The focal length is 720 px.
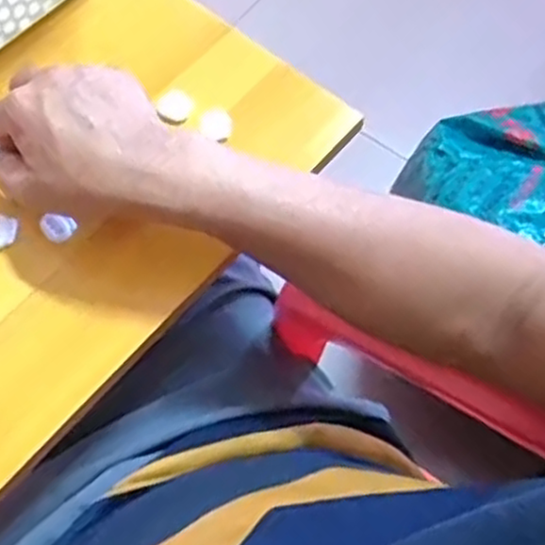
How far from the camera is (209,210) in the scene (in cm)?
38.0

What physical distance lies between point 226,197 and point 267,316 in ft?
0.523

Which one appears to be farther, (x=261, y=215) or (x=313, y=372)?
(x=313, y=372)

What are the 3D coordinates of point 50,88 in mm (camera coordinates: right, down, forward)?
(-124, -103, 401)

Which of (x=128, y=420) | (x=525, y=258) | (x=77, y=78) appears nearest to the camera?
(x=525, y=258)

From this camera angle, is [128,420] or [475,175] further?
[475,175]

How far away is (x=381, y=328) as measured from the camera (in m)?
0.400

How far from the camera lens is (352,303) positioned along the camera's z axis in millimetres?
396

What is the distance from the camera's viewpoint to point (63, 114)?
1.293 ft

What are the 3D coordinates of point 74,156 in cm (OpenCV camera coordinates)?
(-10.6, -6.3, 38.8)

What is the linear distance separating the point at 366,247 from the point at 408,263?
24 millimetres

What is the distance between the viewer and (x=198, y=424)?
0.470 m

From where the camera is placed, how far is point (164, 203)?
38.2 cm

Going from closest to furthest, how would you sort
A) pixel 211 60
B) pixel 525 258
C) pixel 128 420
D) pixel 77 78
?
pixel 525 258
pixel 77 78
pixel 128 420
pixel 211 60

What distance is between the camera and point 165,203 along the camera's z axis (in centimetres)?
38.2

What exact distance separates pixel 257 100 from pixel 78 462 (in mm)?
274

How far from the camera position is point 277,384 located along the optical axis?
1.594ft

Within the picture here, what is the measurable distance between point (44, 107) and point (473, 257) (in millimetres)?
247

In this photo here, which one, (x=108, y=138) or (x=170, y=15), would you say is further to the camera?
(x=170, y=15)

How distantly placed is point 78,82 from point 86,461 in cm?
23.3

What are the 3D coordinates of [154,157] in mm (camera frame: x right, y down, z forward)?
(-64, -62, 386)

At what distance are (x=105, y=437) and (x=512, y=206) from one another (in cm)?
44.2

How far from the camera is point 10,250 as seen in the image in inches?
17.95
